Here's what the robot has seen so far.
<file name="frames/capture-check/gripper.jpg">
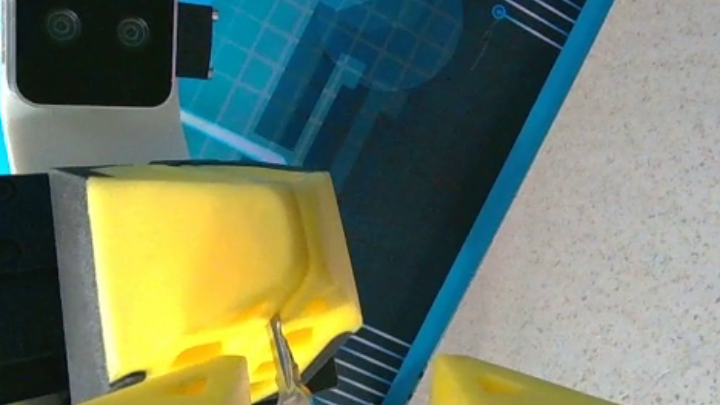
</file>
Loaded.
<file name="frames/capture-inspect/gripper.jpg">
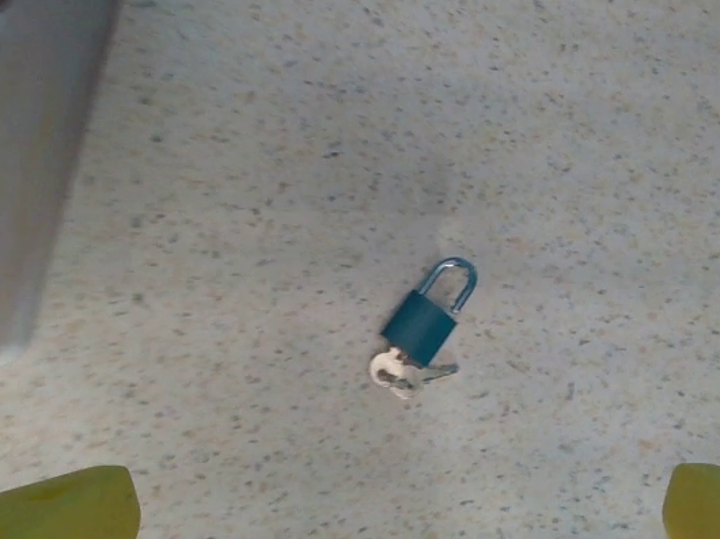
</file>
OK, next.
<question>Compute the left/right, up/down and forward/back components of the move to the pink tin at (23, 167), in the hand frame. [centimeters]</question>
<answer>left: 12, up: 3, forward: 11</answer>
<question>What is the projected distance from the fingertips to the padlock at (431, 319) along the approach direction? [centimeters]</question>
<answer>13</answer>
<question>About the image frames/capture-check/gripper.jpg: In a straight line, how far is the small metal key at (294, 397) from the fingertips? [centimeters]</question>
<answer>1</answer>
